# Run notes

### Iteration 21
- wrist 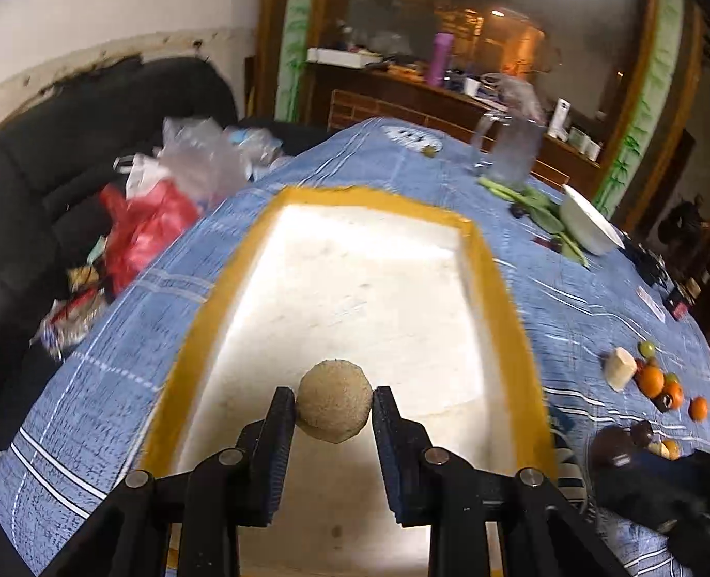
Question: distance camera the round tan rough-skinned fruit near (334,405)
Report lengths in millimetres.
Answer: 108


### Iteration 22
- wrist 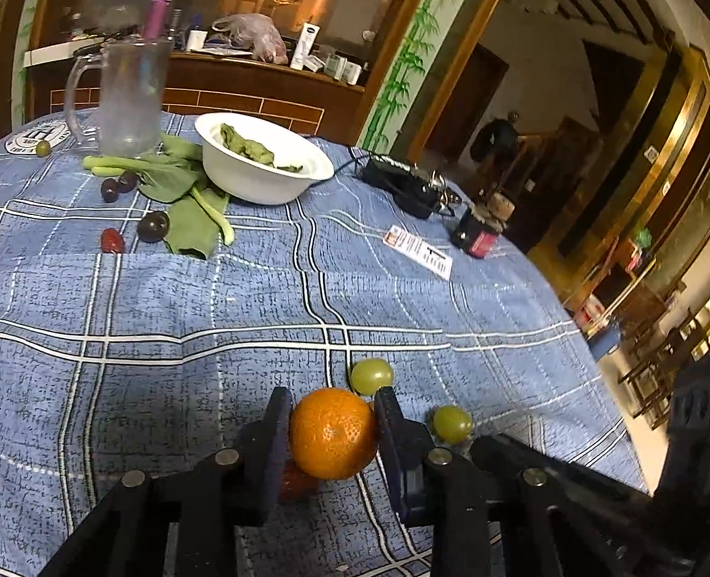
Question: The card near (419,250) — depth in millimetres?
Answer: 361

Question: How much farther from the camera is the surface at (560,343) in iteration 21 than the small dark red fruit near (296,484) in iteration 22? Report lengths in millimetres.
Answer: 130

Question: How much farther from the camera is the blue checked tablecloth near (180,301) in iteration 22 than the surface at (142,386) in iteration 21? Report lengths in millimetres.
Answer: 38


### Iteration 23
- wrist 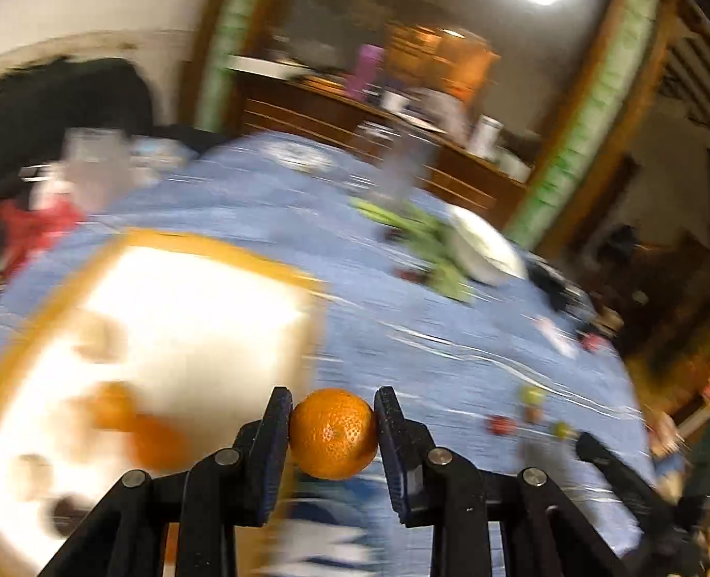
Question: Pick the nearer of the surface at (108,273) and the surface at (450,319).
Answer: surface at (108,273)

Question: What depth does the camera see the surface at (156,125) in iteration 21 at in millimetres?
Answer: 741

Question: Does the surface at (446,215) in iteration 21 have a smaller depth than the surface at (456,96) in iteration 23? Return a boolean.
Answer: true

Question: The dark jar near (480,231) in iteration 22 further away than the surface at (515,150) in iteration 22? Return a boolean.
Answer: false

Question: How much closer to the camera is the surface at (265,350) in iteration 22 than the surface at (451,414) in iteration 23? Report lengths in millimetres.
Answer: 82

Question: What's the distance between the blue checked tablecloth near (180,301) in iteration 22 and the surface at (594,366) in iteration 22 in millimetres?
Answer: 473

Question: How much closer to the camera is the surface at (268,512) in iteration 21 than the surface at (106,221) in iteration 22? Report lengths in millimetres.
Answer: 145

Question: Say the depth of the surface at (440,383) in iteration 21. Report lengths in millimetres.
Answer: 202

